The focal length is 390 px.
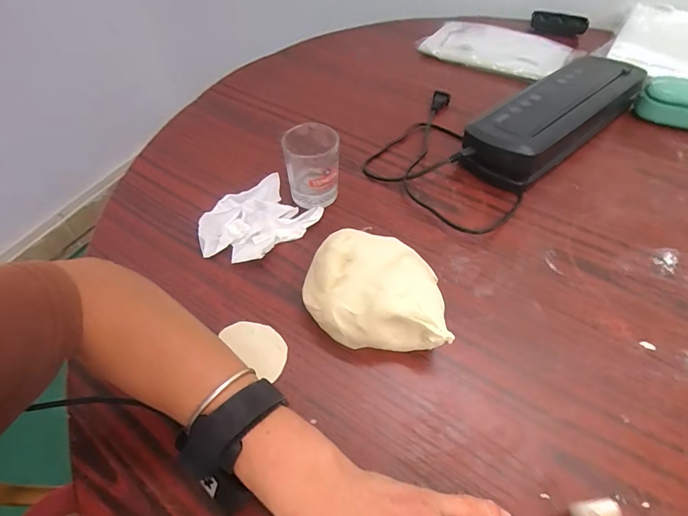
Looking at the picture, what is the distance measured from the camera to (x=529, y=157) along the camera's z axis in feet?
1.528

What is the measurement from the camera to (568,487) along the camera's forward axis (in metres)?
0.306

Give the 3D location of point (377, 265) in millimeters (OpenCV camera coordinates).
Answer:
(32, 8, 369)

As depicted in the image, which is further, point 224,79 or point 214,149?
point 224,79

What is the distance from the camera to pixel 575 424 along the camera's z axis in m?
0.334

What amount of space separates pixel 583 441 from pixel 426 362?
141 millimetres

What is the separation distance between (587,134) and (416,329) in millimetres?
402

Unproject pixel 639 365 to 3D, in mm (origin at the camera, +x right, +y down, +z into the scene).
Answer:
(279, 102, 367)

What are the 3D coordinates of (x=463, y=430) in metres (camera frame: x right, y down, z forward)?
(0.102, 0.148, 0.332)

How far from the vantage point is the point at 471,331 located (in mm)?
391

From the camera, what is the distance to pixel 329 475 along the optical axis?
24.8 cm

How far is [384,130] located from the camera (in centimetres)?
66.0

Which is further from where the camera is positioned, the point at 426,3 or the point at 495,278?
the point at 426,3

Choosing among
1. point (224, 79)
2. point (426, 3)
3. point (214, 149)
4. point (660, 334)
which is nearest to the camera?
point (660, 334)

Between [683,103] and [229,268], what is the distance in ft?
2.293

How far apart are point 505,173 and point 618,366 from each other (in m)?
0.248

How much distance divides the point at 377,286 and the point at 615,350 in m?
0.243

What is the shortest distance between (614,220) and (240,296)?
45.9 cm

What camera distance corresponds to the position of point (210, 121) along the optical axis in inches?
25.93

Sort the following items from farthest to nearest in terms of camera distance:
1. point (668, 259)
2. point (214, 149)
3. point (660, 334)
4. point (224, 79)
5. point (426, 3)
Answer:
point (426, 3)
point (224, 79)
point (214, 149)
point (668, 259)
point (660, 334)

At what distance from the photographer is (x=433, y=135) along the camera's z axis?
1.911ft

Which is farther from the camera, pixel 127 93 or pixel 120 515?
pixel 127 93

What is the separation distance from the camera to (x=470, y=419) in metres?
0.337
